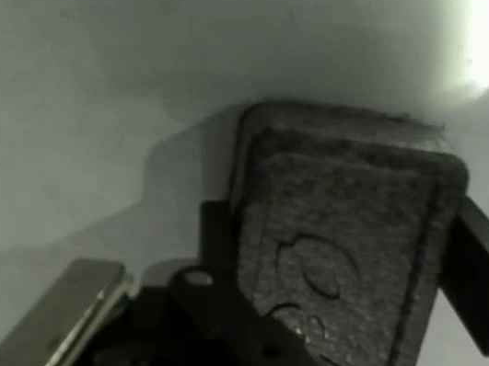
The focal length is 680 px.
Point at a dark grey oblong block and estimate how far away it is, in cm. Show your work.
Position in the image: (341, 208)
Endpoints: (233, 220), (441, 264)
Size in pixels = √((441 - 233)² + (264 - 220)²) = 213 px
Physical size ≈ 4.7 cm
Distance = focal length × physical size / size in pixels = 680 × 4.7 / 213 = 15.0 cm
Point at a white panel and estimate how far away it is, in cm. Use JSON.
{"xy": [1, 114], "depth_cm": 18.0}
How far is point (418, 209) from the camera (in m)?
0.15
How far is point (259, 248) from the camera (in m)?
0.15
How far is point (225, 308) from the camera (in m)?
0.11
